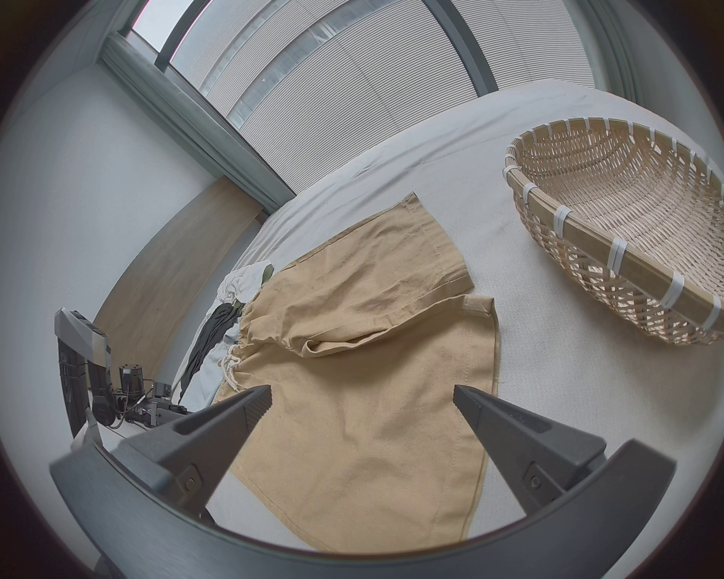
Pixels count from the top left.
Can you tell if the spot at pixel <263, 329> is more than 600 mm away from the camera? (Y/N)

N

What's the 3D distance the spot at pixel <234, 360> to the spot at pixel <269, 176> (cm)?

approximately 125.8 cm

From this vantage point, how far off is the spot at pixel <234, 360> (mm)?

approximately 332 mm

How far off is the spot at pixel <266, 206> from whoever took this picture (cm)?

approximately 129.2 cm

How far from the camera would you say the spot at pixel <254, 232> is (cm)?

approximately 127.4 cm

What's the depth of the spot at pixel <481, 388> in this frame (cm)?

approximately 11.7 cm

